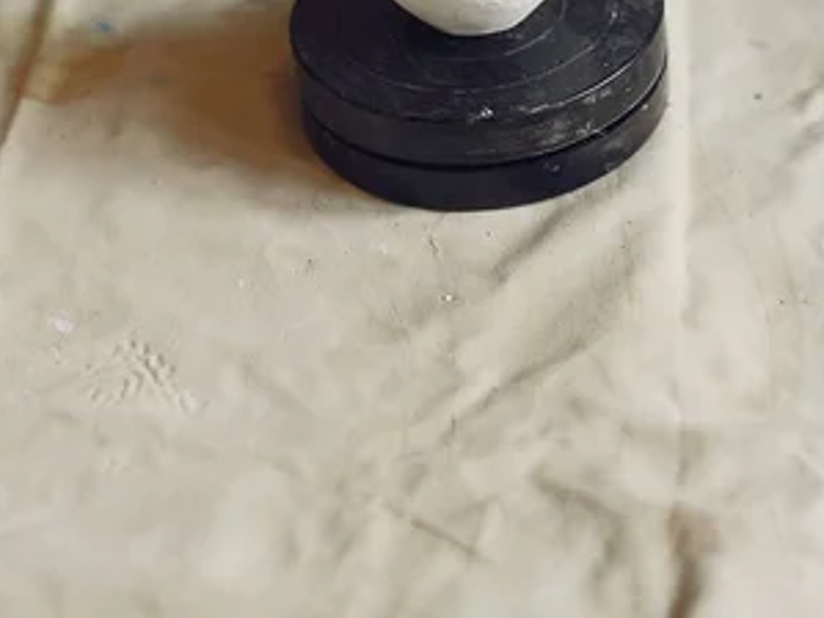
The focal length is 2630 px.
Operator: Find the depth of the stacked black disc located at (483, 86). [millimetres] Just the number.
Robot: 962
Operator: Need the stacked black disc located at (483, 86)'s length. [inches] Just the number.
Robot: 5.3
